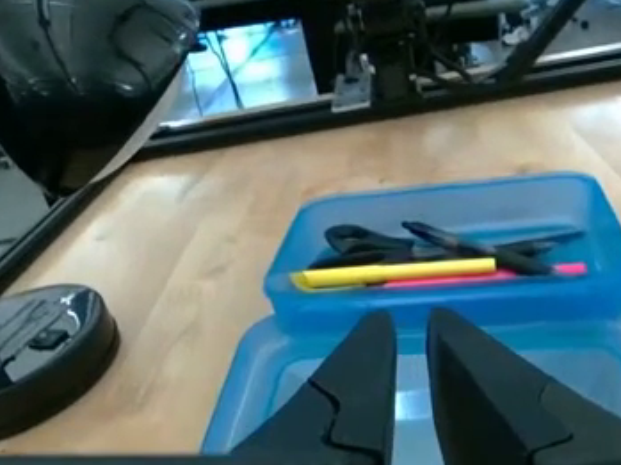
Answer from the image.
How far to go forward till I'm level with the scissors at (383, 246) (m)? 0.286 m.
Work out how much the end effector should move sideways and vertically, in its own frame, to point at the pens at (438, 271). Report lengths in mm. 43 mm right; 93 mm down.
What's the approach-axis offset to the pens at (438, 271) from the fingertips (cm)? 22.6 cm.
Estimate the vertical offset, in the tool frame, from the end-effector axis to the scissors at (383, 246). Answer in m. 0.101 m down.
